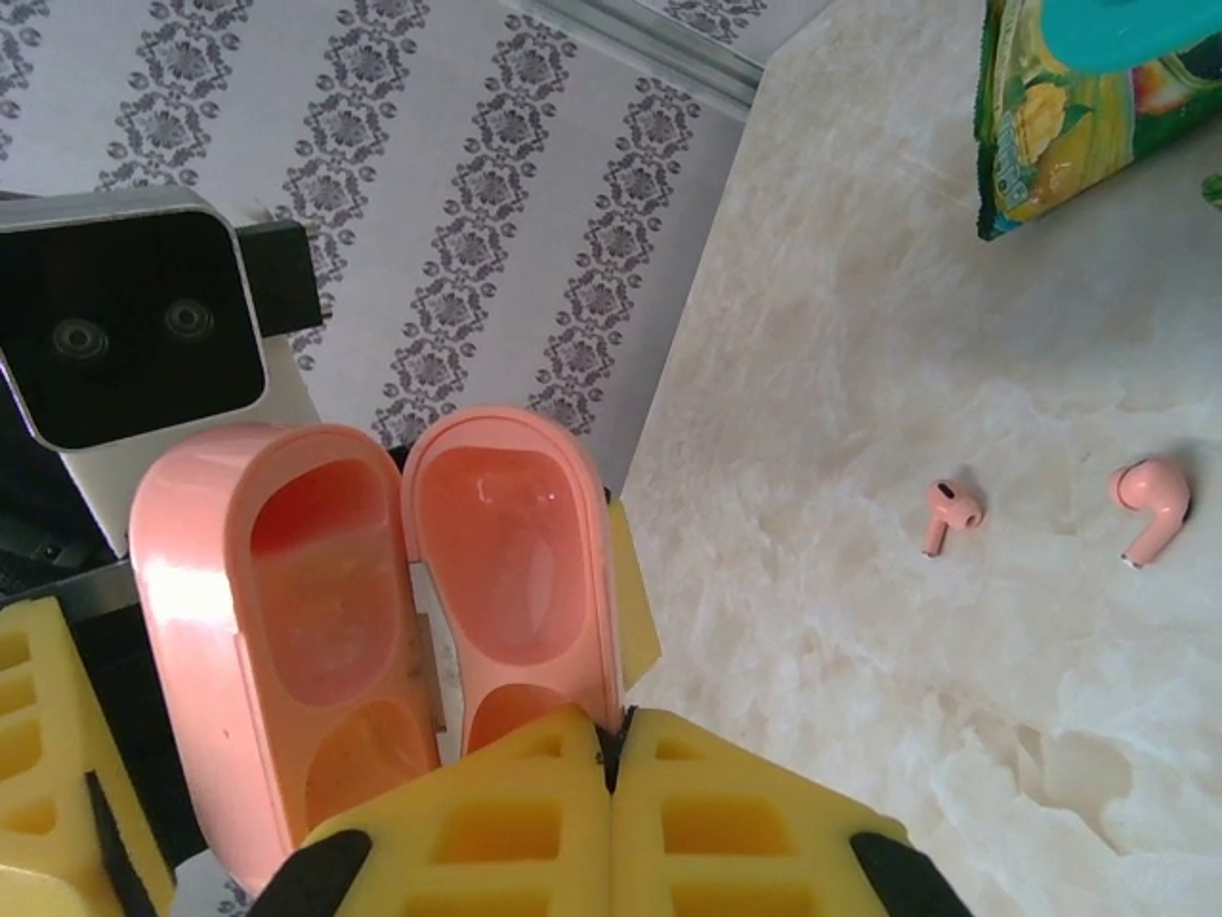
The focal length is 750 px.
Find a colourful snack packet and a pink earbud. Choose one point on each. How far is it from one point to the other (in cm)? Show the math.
Colourful snack packet: at (1058, 128), depth ≈ 27.8 cm
Pink earbud: at (1152, 486), depth ≈ 21.4 cm
Difference in the image plane ≈ 13.2 cm
Depth difference = 27.8 − 21.4 = 6.4 cm
Total distance = √(difference in the image plane² + depth difference²) = √(13.2² + 6.4²) = 14.7 cm
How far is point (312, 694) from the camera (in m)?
0.083
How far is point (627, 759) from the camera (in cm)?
7.6
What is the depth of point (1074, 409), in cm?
26.2
